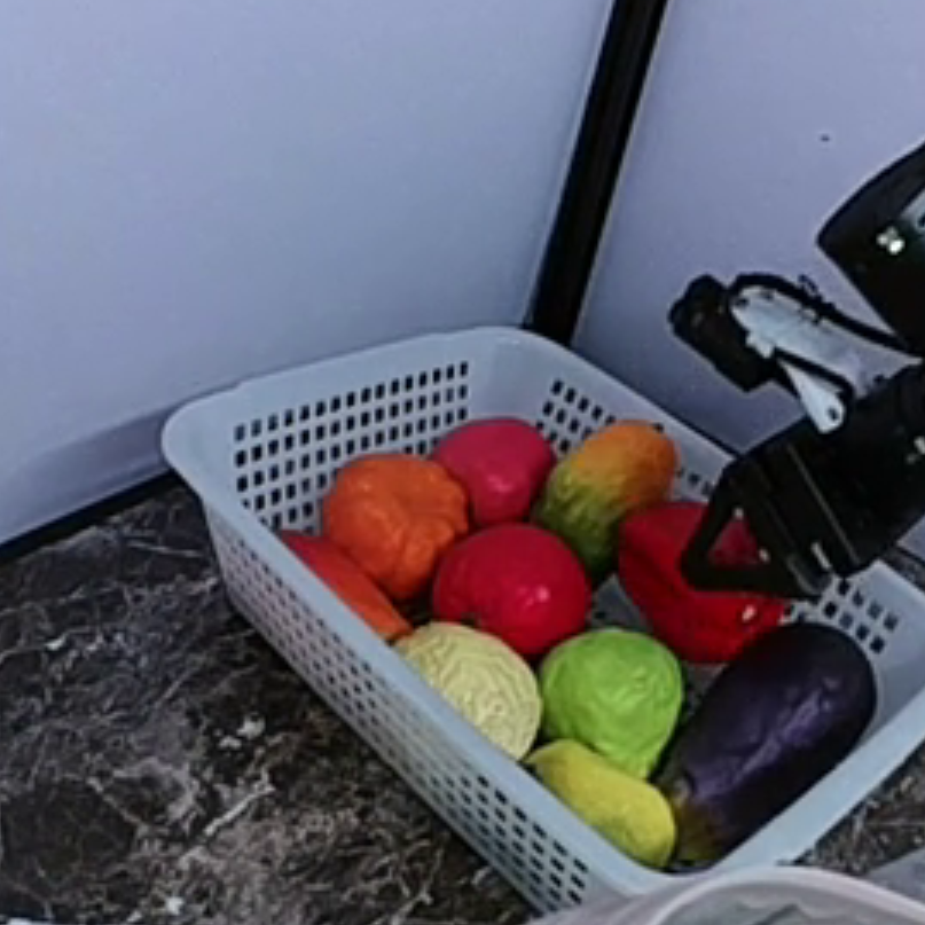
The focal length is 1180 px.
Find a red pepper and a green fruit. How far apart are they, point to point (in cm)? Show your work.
Red pepper: at (703, 624), depth ≈ 56.9 cm
Green fruit: at (610, 686), depth ≈ 52.7 cm
Offset across the image ≈ 5.3 cm
Depth offset = 56.9 - 52.7 = 4.2 cm
Distance = √(offset across the image² + depth offset²) = √(5.3² + 4.2²) = 6.8 cm
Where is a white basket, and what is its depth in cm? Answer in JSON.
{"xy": [259, 445], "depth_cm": 59.0}
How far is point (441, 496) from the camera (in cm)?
61.5
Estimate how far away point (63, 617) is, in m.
0.56
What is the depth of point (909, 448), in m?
0.46
